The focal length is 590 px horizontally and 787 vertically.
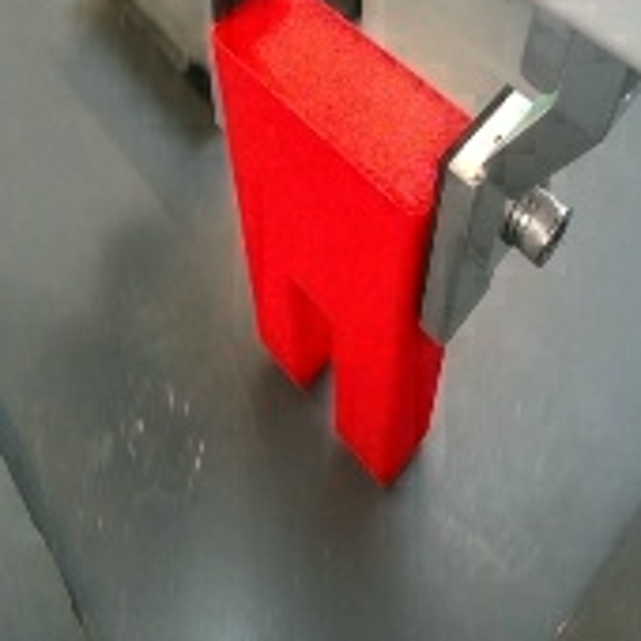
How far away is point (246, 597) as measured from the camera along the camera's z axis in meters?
0.188

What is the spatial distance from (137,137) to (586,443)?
216 mm

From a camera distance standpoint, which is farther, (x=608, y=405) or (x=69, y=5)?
(x=69, y=5)

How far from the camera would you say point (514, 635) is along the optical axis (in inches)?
7.08

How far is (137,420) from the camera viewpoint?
0.215m

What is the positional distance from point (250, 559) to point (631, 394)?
5.55 inches

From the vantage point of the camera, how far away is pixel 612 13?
0.069 metres

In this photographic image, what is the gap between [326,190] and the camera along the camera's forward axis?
0.427 ft

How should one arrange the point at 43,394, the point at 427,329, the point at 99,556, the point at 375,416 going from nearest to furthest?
the point at 427,329, the point at 375,416, the point at 99,556, the point at 43,394

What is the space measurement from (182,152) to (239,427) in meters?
0.111

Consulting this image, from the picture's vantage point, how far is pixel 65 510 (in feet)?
0.662

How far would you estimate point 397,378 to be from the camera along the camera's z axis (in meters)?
0.153

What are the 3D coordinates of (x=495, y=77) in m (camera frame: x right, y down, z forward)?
(0.085, -0.088, 0.283)

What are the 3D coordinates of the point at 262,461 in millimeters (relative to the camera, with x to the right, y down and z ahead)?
(-20, 37, 206)

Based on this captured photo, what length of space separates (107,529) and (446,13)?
247 millimetres

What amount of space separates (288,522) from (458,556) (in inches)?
2.20

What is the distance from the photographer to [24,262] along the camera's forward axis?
248mm

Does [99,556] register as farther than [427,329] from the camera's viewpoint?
Yes

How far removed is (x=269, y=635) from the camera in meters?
0.183

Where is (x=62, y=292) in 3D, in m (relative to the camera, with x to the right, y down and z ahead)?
(-0.107, -0.009, 0.241)

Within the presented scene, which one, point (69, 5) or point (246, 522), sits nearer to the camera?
point (246, 522)

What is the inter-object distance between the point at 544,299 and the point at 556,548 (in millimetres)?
74

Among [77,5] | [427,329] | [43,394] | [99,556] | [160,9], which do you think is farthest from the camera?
[77,5]
